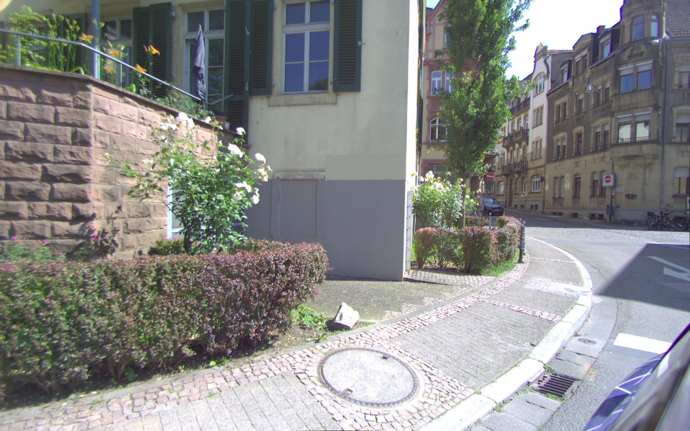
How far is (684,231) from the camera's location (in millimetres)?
19234

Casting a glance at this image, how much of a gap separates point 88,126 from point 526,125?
4553 cm

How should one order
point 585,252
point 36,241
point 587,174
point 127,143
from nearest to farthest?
point 36,241, point 127,143, point 585,252, point 587,174

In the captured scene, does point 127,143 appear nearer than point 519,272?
Yes

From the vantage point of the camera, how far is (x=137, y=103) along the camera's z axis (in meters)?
4.23

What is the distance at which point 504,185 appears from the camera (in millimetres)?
47438

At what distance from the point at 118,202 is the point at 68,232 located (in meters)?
0.57

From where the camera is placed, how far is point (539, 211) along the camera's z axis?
122 ft

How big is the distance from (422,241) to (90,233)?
5535 millimetres

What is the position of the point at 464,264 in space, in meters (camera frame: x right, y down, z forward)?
(2.50, 1.04, 7.18)

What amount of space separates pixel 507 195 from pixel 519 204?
10.6 feet

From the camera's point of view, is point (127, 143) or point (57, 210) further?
point (127, 143)

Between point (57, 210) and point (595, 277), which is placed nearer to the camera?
point (57, 210)

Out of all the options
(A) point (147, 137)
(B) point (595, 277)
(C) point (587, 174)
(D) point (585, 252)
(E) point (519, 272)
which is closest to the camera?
(A) point (147, 137)

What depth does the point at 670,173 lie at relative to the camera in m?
23.8

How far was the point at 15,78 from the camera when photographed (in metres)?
3.37

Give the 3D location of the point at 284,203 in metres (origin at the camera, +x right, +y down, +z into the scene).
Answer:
(-1.06, -0.15, 6.71)

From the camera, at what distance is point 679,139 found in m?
23.7

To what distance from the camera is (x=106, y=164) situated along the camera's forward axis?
377cm

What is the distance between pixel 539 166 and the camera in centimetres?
3751

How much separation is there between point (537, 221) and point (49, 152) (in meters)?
28.5

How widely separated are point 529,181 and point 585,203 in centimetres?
1061

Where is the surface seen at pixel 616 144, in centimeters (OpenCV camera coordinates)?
(1935, -454, 2496)
